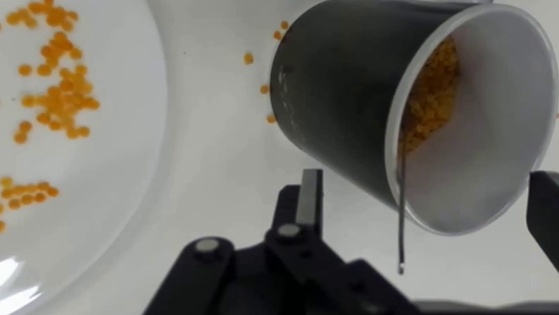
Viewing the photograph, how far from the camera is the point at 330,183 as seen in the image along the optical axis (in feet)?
0.90

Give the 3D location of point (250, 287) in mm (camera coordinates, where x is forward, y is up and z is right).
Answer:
(114, -30, -6)

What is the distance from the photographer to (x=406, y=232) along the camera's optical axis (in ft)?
1.03

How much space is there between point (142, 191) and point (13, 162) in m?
0.05

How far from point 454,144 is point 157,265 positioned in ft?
0.51

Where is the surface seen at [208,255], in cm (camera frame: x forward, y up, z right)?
(11.1, -2.2, -1.5)

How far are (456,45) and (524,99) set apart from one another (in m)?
0.04

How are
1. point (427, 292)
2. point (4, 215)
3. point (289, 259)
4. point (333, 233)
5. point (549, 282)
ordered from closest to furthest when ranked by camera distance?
point (289, 259) < point (4, 215) < point (333, 233) < point (427, 292) < point (549, 282)

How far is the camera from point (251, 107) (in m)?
0.24

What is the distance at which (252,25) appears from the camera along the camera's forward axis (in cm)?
22.5

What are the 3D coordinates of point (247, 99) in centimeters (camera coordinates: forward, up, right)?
(23.6, 2.8, -1.5)

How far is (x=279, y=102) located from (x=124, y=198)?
0.08 m

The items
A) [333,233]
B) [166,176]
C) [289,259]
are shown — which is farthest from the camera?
[333,233]

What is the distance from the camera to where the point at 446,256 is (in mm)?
341

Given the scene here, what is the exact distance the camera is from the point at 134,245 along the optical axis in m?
0.23

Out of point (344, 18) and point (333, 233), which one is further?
point (333, 233)

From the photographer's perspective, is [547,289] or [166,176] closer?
[166,176]

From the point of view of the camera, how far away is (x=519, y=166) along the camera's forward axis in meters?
0.20

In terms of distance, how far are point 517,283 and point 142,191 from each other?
13.01 inches

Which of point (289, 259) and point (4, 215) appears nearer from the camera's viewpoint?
point (289, 259)

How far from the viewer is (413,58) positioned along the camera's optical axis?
0.15 metres

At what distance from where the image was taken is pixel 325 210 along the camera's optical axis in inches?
10.95
